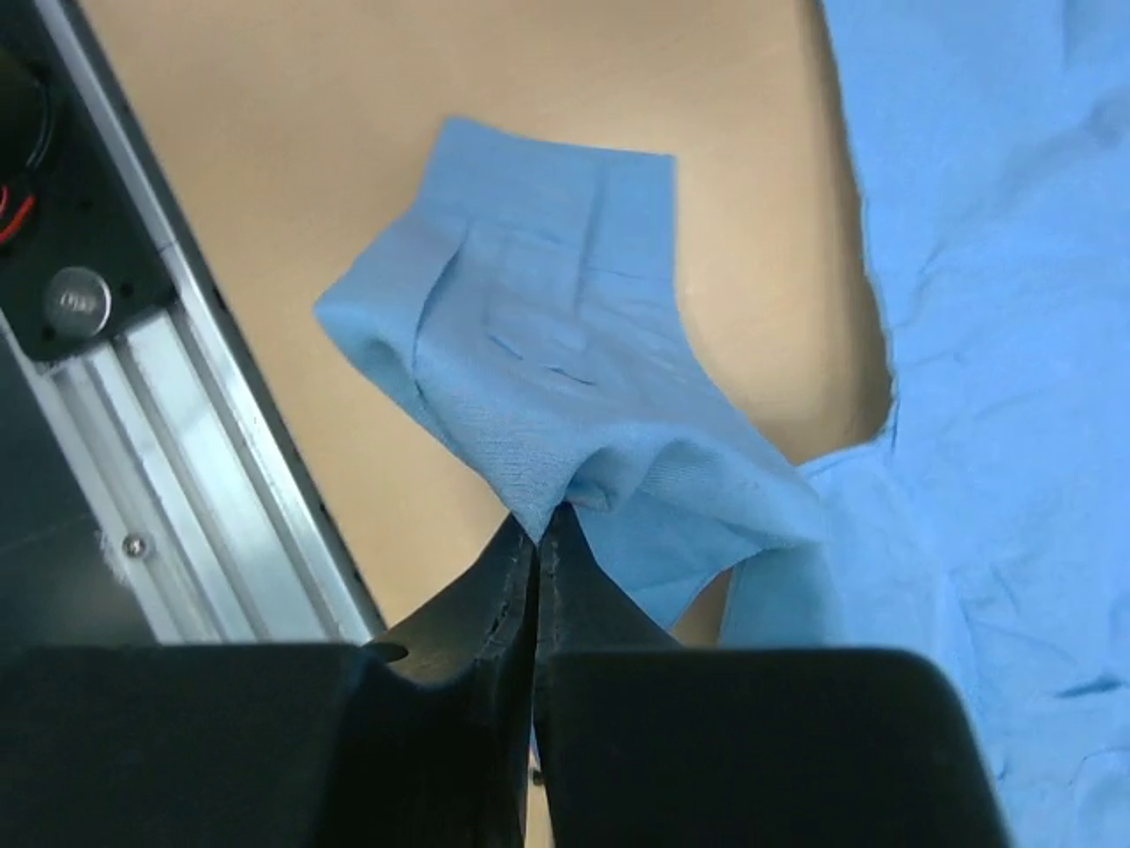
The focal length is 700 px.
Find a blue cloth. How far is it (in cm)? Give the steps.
Location: (551, 264)
Edges: (426, 177), (805, 545)
Apparent size = √((805 − 426)² + (545 − 177)²) = 528 px
True size ≈ 18.6 cm
Distance from the camera = focal length × true size / apparent size = 700 × 18.6 / 528 = 24.7 cm
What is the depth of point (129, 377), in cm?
27.5
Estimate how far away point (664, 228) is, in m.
0.26
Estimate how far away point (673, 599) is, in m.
0.24
